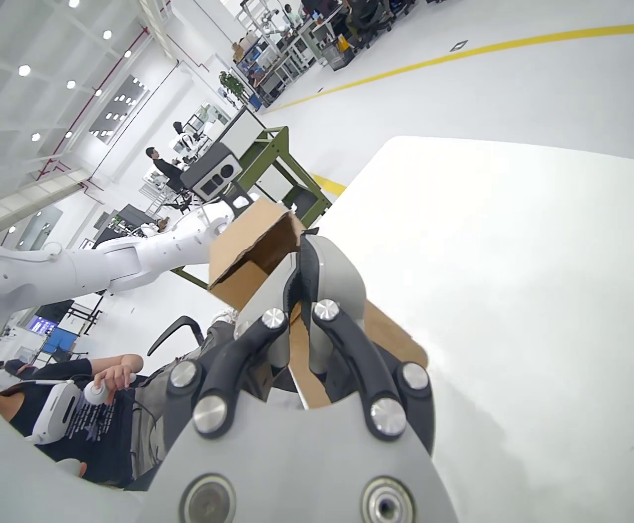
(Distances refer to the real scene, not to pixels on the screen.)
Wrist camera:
| distance point <368, 454> to point <99, 137> | 6.44 meters |
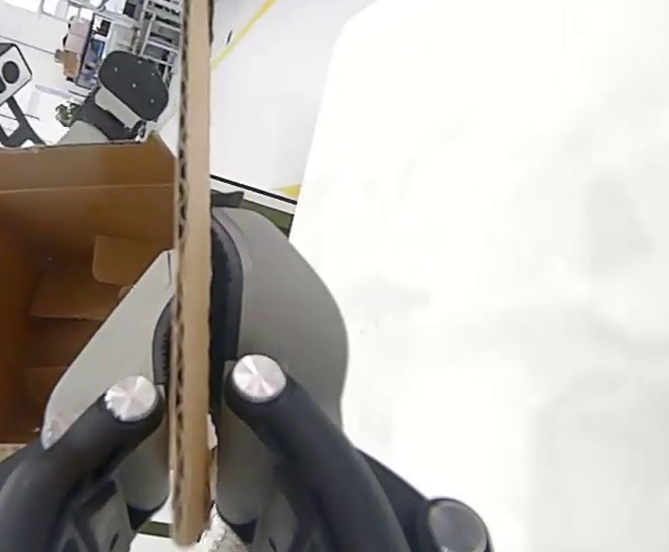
| distance point <8, 500> to point <241, 314> | 0.05 meters |
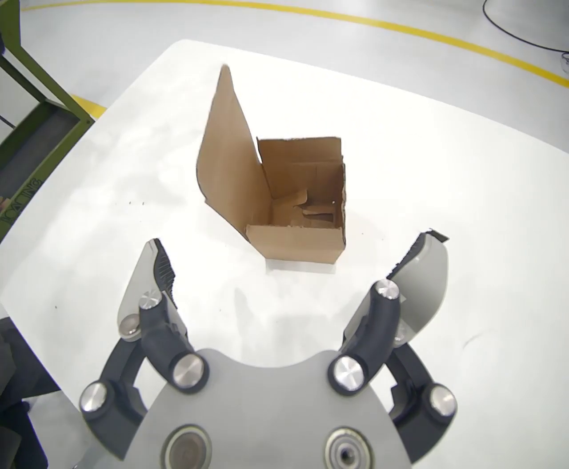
| distance point <123, 34> to point <217, 60> | 2.15 meters |
